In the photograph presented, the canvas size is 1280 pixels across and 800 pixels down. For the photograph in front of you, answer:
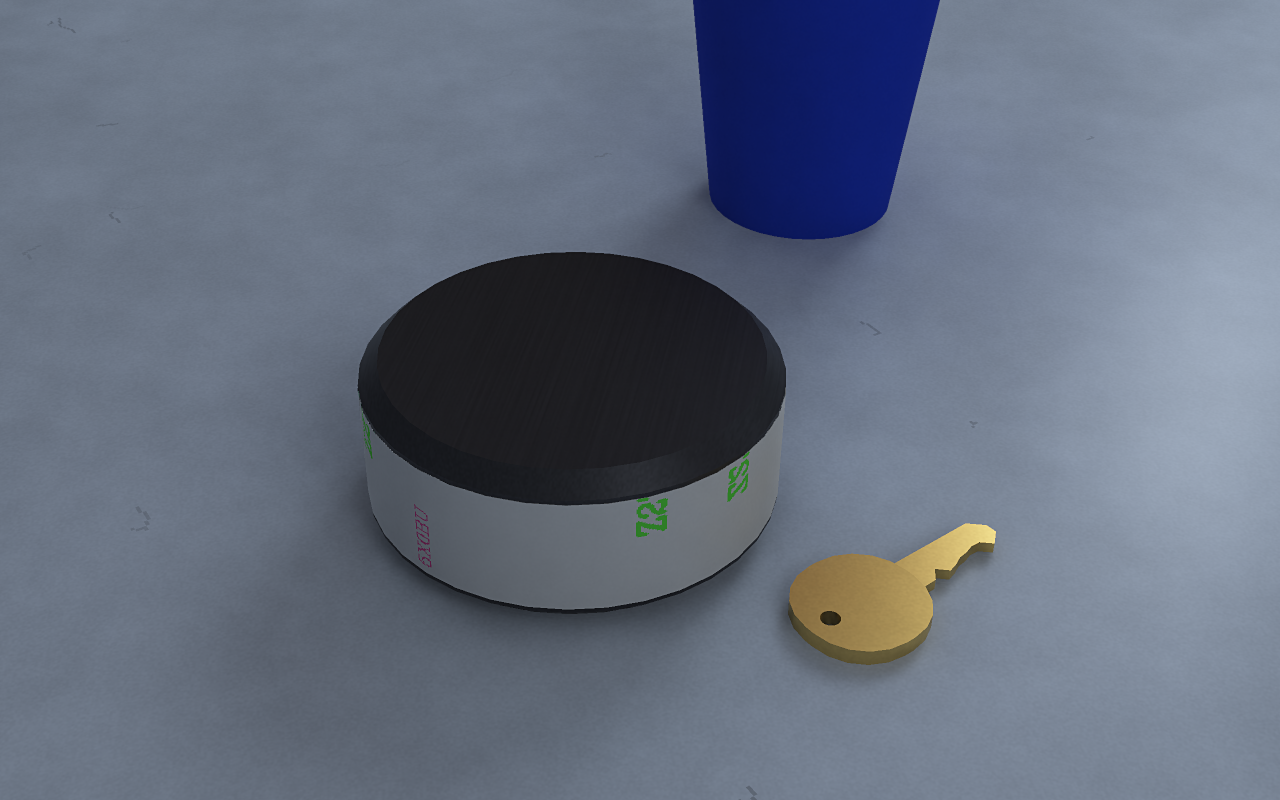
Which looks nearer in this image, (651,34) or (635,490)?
(635,490)

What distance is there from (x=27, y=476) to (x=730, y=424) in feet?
0.498

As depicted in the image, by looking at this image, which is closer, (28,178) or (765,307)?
(765,307)

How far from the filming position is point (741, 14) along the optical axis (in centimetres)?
39.1

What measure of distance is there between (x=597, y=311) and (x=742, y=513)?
0.176ft

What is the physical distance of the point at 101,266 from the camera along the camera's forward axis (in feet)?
1.349

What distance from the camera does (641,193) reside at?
0.447 meters

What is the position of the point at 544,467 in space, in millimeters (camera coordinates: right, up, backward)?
(-17, -12, -289)

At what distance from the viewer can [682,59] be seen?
522 mm

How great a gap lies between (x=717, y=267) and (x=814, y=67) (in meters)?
0.056

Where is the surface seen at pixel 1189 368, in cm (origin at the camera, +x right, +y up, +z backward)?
(12.9, 0.7, -38.1)

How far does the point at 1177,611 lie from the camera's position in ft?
1.024

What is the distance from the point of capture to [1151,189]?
454 millimetres

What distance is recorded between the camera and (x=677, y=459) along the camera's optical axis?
0.293m

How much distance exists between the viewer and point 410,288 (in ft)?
1.327

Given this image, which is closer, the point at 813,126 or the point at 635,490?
the point at 635,490

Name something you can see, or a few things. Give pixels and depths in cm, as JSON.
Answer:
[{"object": "can", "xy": [572, 431], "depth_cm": 29.8}]

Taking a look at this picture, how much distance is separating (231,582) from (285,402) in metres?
0.060
